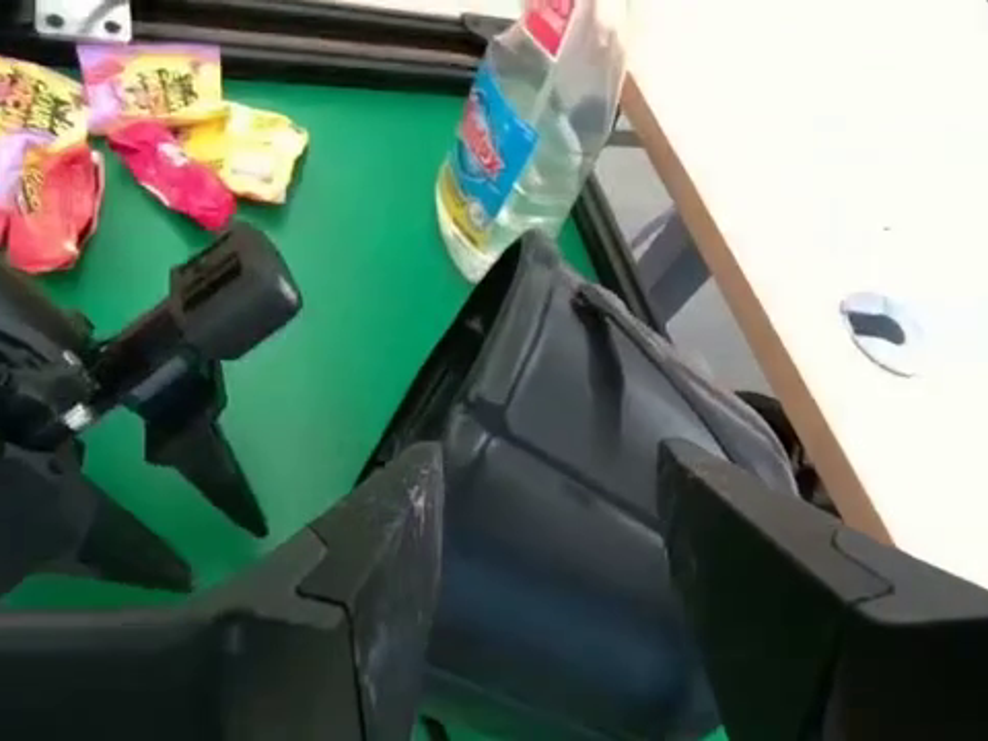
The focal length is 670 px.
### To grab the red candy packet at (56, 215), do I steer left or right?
left

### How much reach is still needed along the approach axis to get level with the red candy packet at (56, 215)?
~24.3 centimeters

